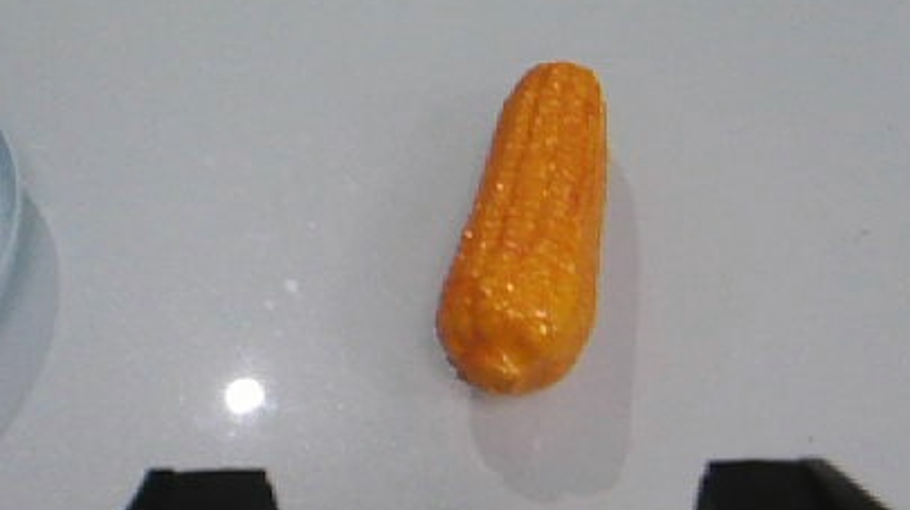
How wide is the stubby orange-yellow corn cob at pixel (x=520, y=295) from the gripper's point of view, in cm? 4.1 cm
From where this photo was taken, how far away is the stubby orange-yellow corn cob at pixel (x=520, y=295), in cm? 31.9 cm
